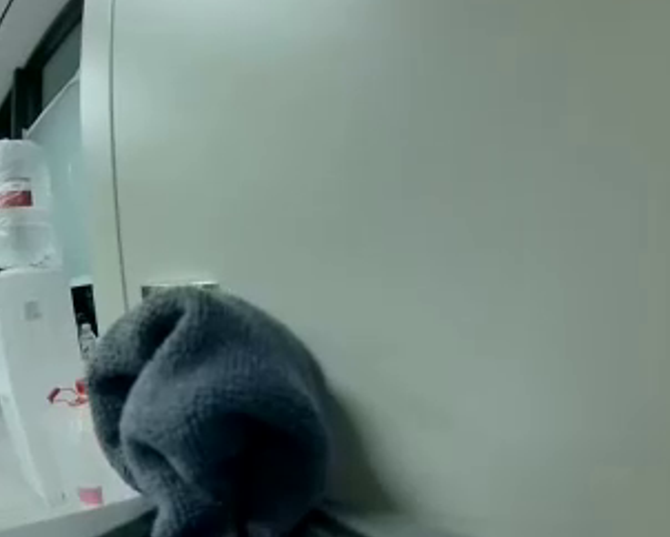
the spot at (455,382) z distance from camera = 7.6 centimeters
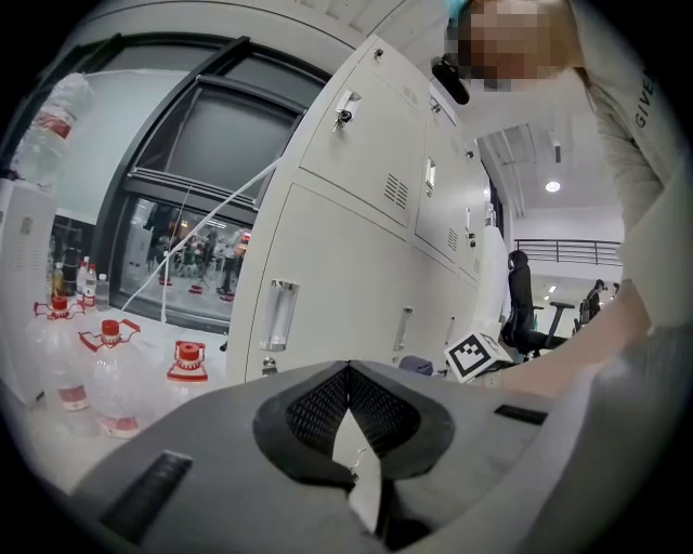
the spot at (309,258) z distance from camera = 24.9 centimeters
